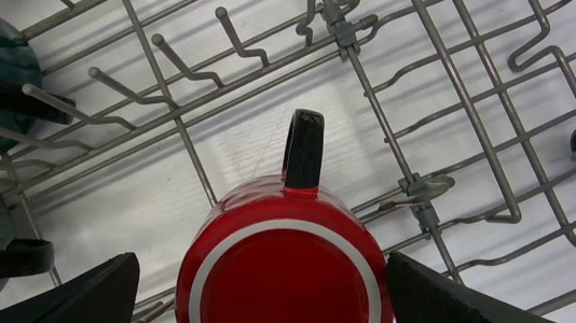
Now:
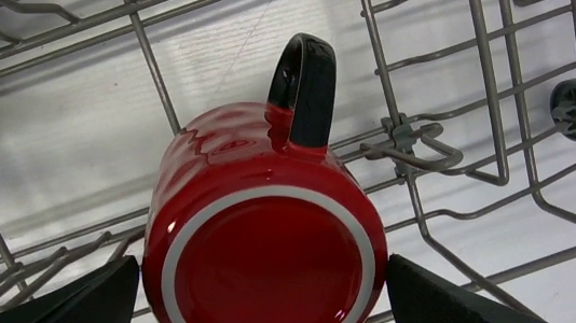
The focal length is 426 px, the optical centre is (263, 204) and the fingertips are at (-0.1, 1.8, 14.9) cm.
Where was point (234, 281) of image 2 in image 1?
[253, 308]
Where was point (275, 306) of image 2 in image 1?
out of view
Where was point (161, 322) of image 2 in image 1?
out of view
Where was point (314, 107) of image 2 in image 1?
[304, 156]
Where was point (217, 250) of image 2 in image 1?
[236, 279]
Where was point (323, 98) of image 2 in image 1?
[310, 149]
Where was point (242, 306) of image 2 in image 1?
out of view
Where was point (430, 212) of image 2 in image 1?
[463, 264]
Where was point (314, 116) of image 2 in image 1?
[305, 164]
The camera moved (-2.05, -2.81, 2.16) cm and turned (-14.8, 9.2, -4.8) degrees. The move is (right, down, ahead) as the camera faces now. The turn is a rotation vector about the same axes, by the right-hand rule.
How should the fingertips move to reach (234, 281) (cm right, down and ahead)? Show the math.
Match in image 1: (253, 308)
Lens distortion: small
With the camera's turn undone = (253, 308) rotated by (14.8, -9.2, 4.8) degrees = (181, 193)
Shift in y = 193 − 281 = -88 px
Pixels from centre = 193 − 204 = -11 px
Depth = (focal length × move down − pixels from centre × move ahead) ÷ shift = (426 × (-2.81) − (-11) × 2.16) ÷ (-88) = (-1197.06 − (-23.76)) ÷ (-88) = -1173.3 ÷ (-88) = 13.3 cm
Right of the camera = (x − centre x) × depth ÷ focal length = (234 − 263) × 13.3 ÷ 426 = -0.9 cm
Down from the camera = (y − centre y) × depth ÷ focal length = (281 − 204) × 13.3 ÷ 426 = 2.4 cm
Offset = (right, down, depth) − fingertips = (-0.9, 2.4, 13.3) − (-0.1, 1.8, 14.9) = (-0.8, 0.6, -1.6) cm
Between the fingers? yes
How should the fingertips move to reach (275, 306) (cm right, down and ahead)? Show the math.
Match in image 1: out of view, so can't triangulate
Depth ≈ 14.3 cm
Right of the camera = (x − centre x) × depth ÷ focal length = (275 − 263) × 14.3 ÷ 426 = 0.4 cm
Down from the camera = (y − centre y) × depth ÷ focal length = (306 − 204) × 14.3 ÷ 426 = 3.4 cm
Offset = (right, down, depth) − fingertips = (0.4, 3.4, 14.3) − (-0.1, 1.8, 14.9) = (0.5, 1.6, -0.6) cm
Between the fingers? yes
